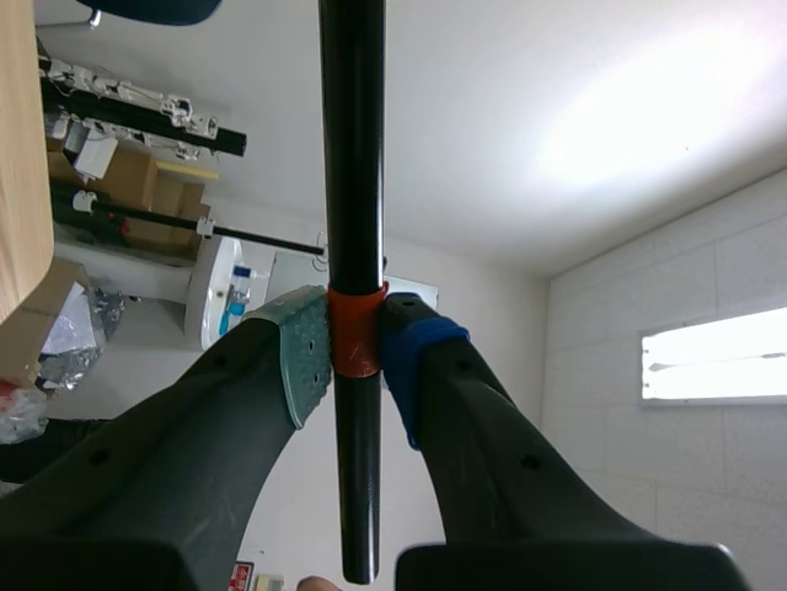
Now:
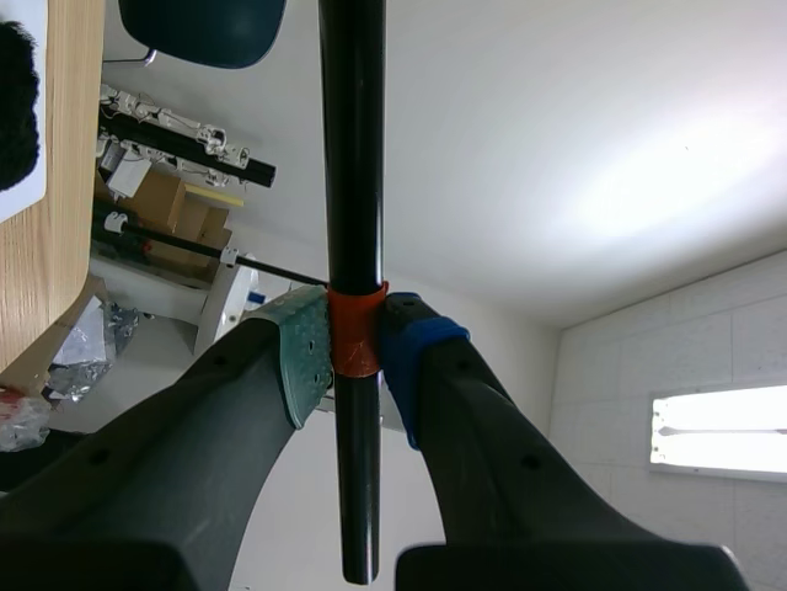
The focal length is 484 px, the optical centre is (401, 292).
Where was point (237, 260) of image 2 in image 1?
[215, 230]
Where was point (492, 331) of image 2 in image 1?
[481, 285]
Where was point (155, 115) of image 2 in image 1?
[114, 88]
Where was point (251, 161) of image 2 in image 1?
[220, 130]
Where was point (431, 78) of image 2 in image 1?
[396, 26]
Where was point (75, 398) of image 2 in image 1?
[70, 386]
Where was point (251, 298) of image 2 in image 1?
[237, 272]
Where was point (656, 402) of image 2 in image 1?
[644, 339]
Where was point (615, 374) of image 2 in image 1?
[604, 317]
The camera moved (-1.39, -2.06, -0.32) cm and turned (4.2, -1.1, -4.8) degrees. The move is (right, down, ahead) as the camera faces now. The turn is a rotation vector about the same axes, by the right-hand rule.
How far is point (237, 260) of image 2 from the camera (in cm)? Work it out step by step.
In image 1: (215, 230)
Lens distortion: small
Without the rotation = (215, 230) rotated by (-4.2, 1.1, 4.8) degrees = (231, 251)
Parallax in y = 251 - 260 = -9 px, too small to triangulate
Estimated depth ≈ 108.4 cm
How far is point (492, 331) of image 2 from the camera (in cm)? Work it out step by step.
In image 1: (481, 285)
Lens distortion: small
Without the rotation = (481, 285) rotated by (-4.2, 1.1, 4.8) degrees = (490, 328)
Parallax in y = 328 - 331 = -3 px, too small to triangulate
Estimated depth ≈ 284.3 cm
